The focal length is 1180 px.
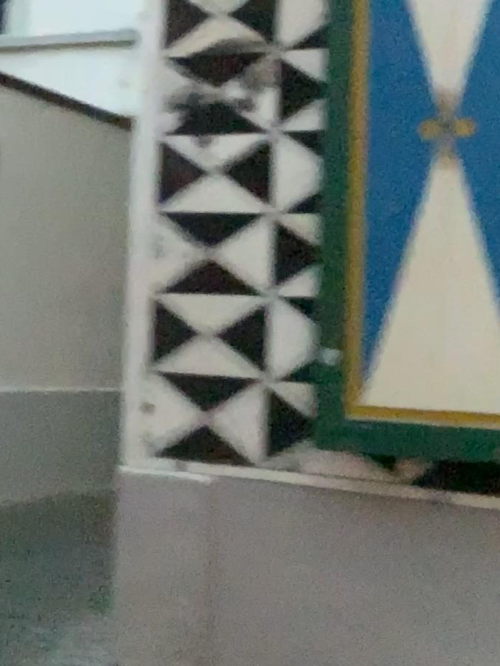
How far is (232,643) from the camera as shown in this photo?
3804 mm

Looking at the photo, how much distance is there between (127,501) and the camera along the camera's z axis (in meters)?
3.88

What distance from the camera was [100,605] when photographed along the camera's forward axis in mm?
4601

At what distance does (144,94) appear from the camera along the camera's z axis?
156 inches

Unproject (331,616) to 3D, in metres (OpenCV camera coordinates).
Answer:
(0.24, 0.85, 3.70)

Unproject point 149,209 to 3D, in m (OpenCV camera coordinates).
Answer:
(-0.33, -0.41, 3.94)

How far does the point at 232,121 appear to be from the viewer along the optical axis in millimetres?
3821

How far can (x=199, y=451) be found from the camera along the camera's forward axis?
3885mm

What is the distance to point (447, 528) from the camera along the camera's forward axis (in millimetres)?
3574

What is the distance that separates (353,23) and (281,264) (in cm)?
79

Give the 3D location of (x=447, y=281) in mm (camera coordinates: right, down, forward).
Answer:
(571, -153, 3484)

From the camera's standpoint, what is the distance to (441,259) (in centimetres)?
349

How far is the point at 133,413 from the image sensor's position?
394cm
